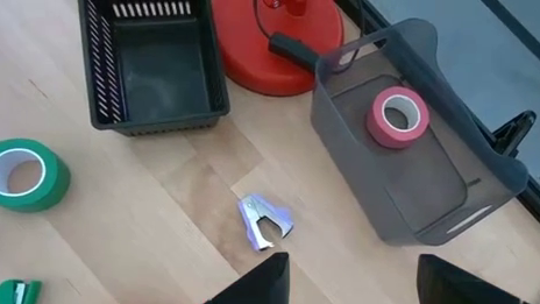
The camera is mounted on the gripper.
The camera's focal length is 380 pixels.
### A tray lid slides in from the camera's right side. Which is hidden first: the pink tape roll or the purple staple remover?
The pink tape roll.

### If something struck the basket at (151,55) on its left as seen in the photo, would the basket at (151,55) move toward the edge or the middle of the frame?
The middle.

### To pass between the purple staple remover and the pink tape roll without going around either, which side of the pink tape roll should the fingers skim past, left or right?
Left.

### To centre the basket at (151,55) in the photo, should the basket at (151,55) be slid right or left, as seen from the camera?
Right.

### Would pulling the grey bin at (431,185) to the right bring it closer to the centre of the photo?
No.

